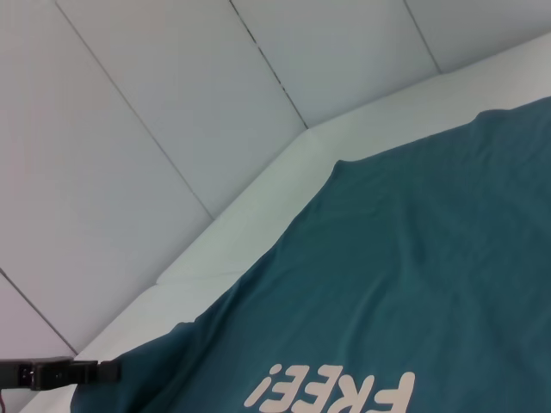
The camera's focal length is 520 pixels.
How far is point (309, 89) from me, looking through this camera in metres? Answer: 1.284
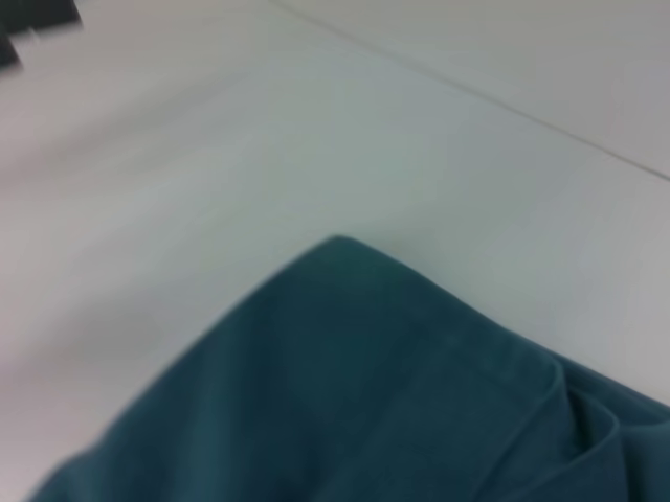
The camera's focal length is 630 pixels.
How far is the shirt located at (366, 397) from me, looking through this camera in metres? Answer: 0.266
